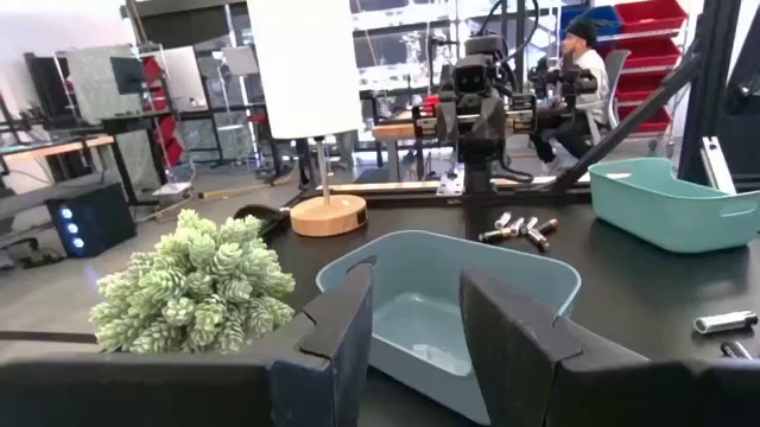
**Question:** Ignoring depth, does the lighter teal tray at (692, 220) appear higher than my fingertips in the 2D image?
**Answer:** yes

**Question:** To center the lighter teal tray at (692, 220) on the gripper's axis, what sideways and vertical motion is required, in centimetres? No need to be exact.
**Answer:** 32 cm to the right; 9 cm down

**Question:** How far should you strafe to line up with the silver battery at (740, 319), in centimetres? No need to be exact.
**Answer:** 28 cm to the right

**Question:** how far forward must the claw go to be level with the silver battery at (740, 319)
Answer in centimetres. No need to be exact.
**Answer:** approx. 17 cm

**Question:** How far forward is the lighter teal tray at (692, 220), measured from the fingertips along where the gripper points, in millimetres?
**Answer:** approx. 287 mm

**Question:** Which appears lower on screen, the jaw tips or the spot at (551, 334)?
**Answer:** the spot at (551, 334)

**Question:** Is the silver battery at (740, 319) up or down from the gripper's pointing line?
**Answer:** down

